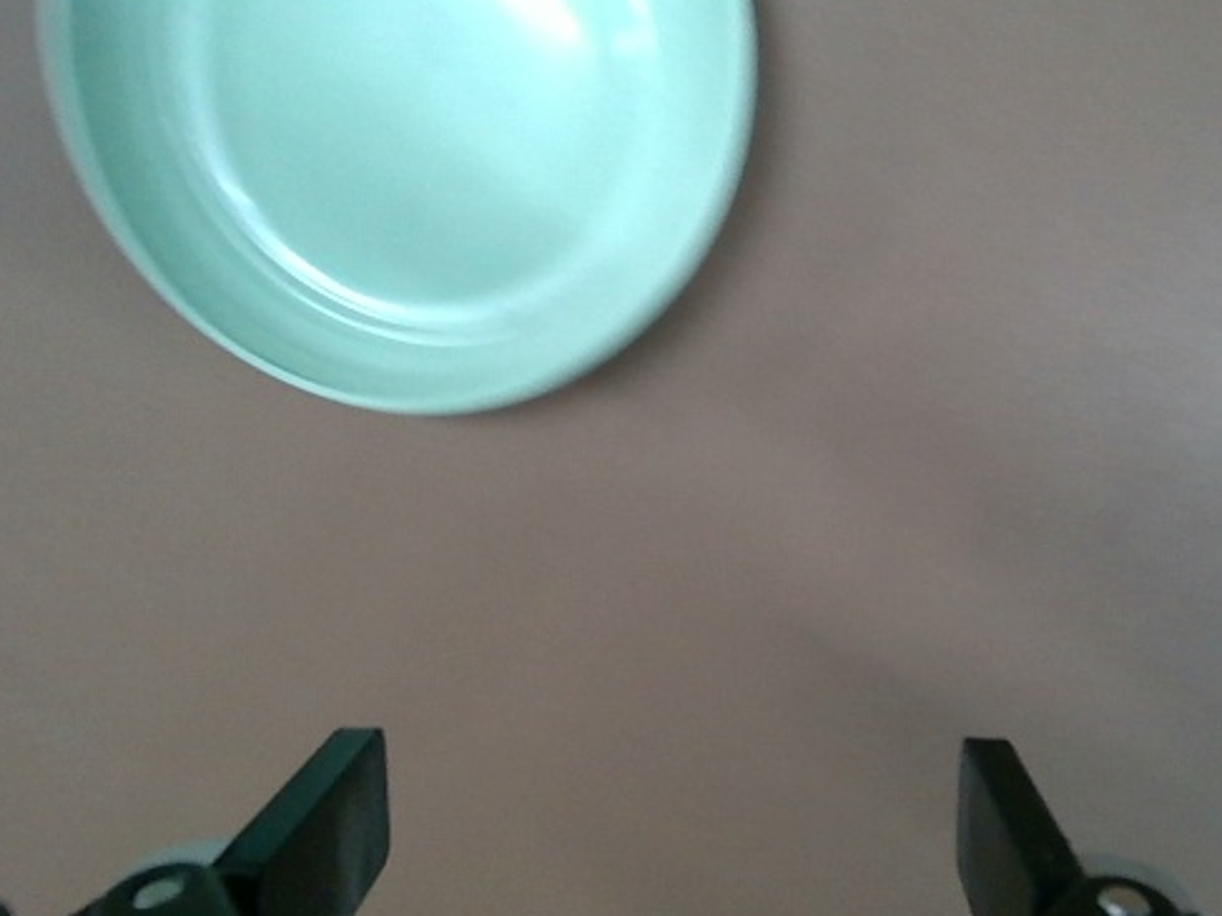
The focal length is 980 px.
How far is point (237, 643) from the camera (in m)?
0.34
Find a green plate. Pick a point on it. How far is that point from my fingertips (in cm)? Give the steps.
Where the fingertips would meet: pixel (674, 785), depth ~ 16.4 cm
Green plate: pixel (402, 74), depth ~ 28.9 cm
Ahead = object depth - fingertip depth = 28.9 - 16.4 = 12.5 cm
Right of the fingertips ~ -8.9 cm
Down from the fingertips ~ -16.5 cm
Total distance = sqrt(ahead**2 + right**2 + down**2) = sqrt(12.5**2 + (-8.9)**2 + (-16.5)**2) = 22.5 cm
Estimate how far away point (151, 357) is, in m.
0.32
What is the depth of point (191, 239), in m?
0.29
